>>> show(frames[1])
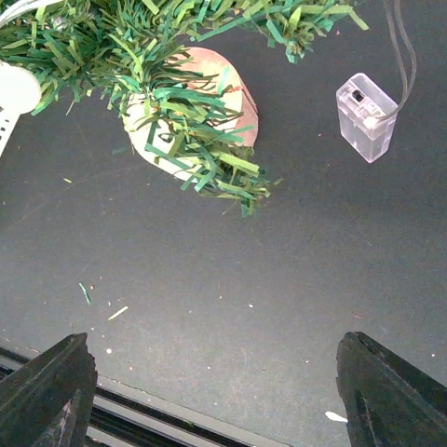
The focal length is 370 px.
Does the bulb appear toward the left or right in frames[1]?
left
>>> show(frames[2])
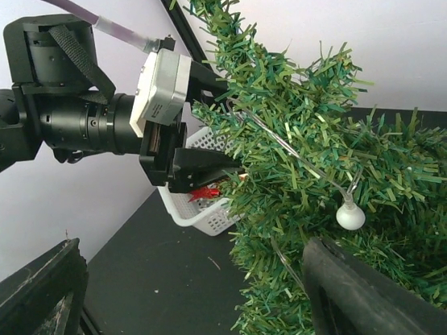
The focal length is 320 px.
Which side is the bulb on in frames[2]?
right
